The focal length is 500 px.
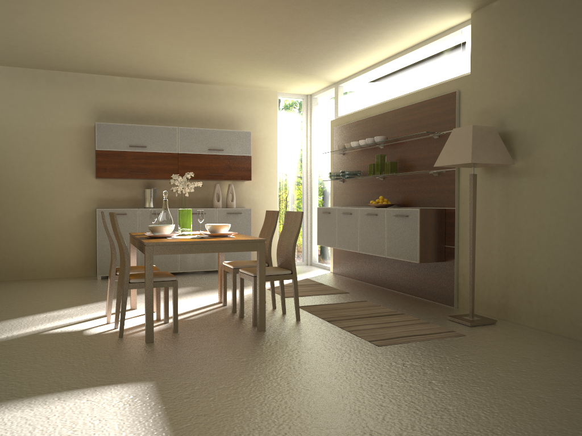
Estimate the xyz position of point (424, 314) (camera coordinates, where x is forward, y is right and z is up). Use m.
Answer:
(4.94, 1.31, -0.95)

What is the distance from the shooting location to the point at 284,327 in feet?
14.5

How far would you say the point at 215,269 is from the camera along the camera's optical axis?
7852mm

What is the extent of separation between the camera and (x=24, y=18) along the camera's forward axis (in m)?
5.18

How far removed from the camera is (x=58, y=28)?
548 cm

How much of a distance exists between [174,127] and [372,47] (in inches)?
125

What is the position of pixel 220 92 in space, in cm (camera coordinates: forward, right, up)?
(816, -114, 204)

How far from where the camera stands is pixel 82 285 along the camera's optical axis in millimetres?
6678

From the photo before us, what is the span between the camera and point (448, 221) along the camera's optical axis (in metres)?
5.33

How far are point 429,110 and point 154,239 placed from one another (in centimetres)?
331

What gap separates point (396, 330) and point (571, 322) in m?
1.38

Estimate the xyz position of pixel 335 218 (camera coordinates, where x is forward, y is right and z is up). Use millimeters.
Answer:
(6989, 611, -4)

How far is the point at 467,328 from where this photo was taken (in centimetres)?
440

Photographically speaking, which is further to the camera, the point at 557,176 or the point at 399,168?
the point at 399,168

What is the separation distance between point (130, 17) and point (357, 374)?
416 centimetres

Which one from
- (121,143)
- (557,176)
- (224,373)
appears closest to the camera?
(224,373)

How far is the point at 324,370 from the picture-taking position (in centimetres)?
329

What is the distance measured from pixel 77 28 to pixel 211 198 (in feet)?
11.0

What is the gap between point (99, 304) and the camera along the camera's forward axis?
5471 mm

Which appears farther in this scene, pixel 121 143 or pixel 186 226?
pixel 121 143

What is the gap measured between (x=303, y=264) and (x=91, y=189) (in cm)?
370

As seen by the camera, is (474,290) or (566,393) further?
(474,290)

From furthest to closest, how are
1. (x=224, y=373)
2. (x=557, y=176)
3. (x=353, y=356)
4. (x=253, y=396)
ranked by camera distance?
(x=557, y=176) → (x=353, y=356) → (x=224, y=373) → (x=253, y=396)
